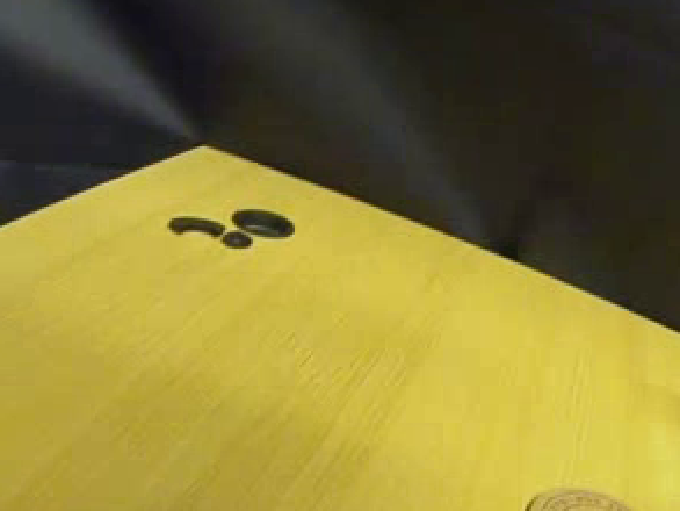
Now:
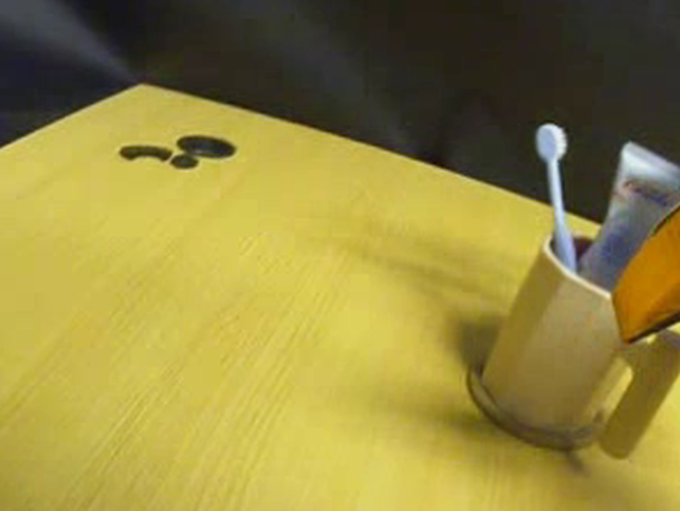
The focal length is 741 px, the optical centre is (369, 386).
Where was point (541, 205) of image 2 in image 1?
[619, 311]
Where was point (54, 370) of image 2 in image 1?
[50, 480]
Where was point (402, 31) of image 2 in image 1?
[484, 107]
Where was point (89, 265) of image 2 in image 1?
[111, 355]
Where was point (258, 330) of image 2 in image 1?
[290, 448]
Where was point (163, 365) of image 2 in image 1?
[174, 485]
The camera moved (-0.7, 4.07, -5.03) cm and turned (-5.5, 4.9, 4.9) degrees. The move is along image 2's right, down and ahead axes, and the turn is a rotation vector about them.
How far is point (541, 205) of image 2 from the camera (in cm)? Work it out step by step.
In image 1: (619, 311)
Lens distortion: too large to triangulate
Depth ≈ 73.0 cm
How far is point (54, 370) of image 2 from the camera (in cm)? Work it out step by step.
In image 1: (50, 480)
Lens distortion: too large to triangulate
Depth ≈ 34.9 cm
